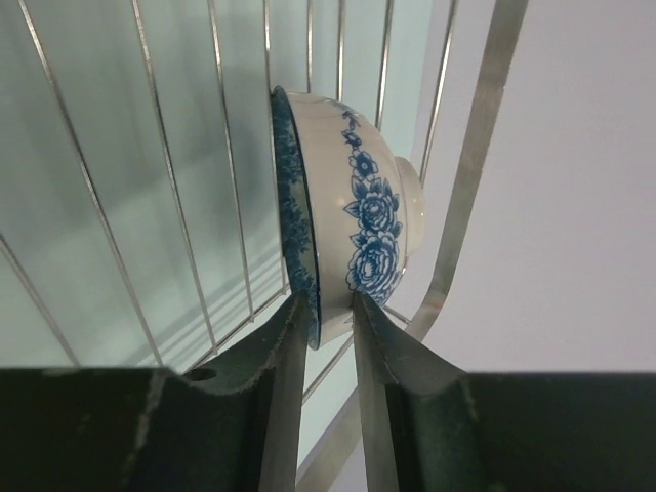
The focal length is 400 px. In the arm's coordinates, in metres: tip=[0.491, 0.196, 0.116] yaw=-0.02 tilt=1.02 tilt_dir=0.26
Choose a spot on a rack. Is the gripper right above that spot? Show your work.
Rack: pixel (465, 206)
Spot straight below the gripper: (165, 220)
Gap right in the image: about 0.123 m
Gap up in the image: about -0.021 m, after correcting for the viewing angle (in raw pixels, the point is above the landing spot)
Image right, in the arm's axes = (cos(yaw), sin(yaw)) = (cos(-0.02), sin(-0.02)) = (1.000, -0.020)
Image up, in the arm's axes = (-sin(yaw), cos(yaw)) = (0.020, 1.000)
Move = gap right * image right + gap up * image up = 0.123 * (1.000, -0.020) + (-0.021) * (0.020, 1.000) = (0.123, -0.023) m
Goal = tip + move = (0.491, 0.196) + (0.123, -0.023) = (0.614, 0.173) m
Length of the move = sqrt(0.123^2 + (-0.023)^2) = 0.125 m
Lined up (within 0.02 m)? 0.125 >= 0.02, so no
